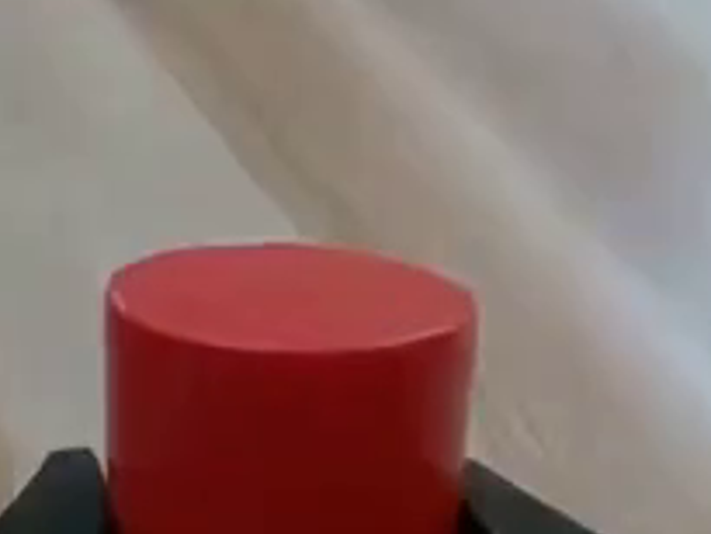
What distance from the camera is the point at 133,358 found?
0.267 feet

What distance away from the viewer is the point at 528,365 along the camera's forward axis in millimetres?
237

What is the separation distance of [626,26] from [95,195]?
0.13m

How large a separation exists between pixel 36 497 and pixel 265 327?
27 mm

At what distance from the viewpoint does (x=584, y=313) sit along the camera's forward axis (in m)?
0.24

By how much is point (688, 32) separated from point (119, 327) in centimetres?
19.0

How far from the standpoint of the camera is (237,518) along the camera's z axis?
79 millimetres

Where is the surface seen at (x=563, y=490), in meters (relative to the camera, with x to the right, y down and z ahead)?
(0.040, 0.044, 0.229)

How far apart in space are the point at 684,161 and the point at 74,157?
14.2 centimetres

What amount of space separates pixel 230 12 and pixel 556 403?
12.2 cm

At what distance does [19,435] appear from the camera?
0.27 m

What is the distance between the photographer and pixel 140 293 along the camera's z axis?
0.287 ft

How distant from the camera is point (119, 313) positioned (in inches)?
3.29

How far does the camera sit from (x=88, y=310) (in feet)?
0.88

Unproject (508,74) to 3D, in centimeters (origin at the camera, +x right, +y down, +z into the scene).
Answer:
(3.2, -4.1, 25.4)

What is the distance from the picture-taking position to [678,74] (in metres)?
0.24

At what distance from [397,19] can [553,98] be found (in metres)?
0.04

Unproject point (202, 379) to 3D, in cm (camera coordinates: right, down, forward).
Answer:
(-1.1, 0.8, 7.8)
